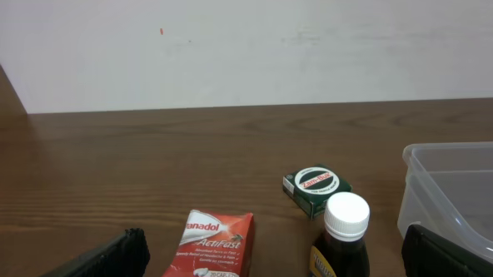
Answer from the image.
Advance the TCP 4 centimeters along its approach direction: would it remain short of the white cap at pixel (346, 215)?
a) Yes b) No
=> a
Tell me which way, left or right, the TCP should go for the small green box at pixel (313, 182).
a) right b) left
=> a
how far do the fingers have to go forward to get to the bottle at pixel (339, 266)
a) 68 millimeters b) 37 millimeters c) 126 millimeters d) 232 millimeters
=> a
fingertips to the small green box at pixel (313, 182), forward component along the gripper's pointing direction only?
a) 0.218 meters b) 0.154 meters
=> a
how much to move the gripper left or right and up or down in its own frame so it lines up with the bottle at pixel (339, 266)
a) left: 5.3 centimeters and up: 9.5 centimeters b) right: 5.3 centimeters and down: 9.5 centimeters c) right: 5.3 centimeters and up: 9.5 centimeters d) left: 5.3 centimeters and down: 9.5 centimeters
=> b
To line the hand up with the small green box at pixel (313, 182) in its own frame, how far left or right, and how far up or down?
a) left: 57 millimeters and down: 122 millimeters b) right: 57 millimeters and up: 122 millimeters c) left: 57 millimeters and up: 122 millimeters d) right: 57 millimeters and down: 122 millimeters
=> d
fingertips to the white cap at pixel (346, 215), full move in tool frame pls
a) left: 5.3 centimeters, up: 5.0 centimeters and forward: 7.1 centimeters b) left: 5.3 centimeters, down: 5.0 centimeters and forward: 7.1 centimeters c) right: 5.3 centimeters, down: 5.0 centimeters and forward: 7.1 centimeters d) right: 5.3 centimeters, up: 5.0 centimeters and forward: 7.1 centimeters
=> c
